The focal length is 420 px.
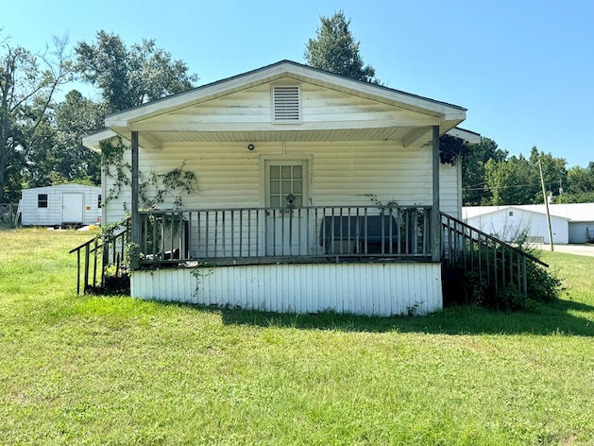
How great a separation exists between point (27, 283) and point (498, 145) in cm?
7063

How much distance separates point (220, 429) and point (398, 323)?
3609 millimetres

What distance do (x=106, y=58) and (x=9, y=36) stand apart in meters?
6.90

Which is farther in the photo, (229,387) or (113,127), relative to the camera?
(113,127)

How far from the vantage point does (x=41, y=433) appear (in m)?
2.73

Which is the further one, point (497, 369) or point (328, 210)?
point (328, 210)

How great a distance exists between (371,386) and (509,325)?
10.1ft

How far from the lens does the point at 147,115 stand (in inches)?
247

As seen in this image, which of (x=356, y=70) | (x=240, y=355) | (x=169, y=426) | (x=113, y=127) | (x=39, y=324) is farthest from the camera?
(x=356, y=70)

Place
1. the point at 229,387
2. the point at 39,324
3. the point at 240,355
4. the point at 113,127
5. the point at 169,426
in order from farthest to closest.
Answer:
the point at 113,127 → the point at 39,324 → the point at 240,355 → the point at 229,387 → the point at 169,426

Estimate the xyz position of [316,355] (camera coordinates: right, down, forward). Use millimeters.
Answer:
(200, 1343, 4279)

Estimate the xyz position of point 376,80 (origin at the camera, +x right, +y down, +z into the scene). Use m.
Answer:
(6.37, -11.41, 33.98)

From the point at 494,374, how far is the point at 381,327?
1.93m

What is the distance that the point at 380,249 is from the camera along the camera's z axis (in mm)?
7246

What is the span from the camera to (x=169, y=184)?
8477 mm

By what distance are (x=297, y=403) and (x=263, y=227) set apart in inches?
217

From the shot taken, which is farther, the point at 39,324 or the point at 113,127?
the point at 113,127

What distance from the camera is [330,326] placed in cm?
559

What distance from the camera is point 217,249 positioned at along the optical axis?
850 cm

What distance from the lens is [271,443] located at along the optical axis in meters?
2.59

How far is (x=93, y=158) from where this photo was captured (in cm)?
3895

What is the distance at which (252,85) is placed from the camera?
6326 mm

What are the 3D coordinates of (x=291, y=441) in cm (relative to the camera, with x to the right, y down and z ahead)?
(-4, 135, 261)
